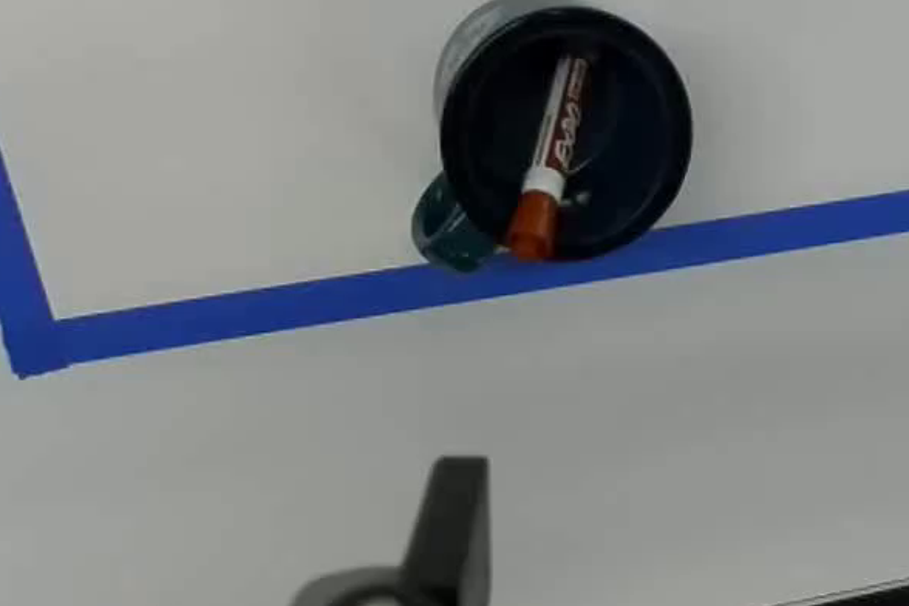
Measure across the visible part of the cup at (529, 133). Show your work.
True span ≈ 10.4 cm
Edge pixels: (437, 120), (688, 157)
Span in the image = √((688 − 437)² + (157 − 120)²) = 254 px
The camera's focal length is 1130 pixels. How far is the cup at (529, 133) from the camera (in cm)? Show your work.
Depth = focal length × true span / span in the image = 1130 × 10.4 / 254 = 46.3 cm
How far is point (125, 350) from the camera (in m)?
0.557
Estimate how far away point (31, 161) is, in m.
0.510
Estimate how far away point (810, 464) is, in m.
0.673
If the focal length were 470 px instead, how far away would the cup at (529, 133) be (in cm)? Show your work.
Depth = focal length × true span / span in the image = 470 × 10.4 / 254 = 19.2 cm
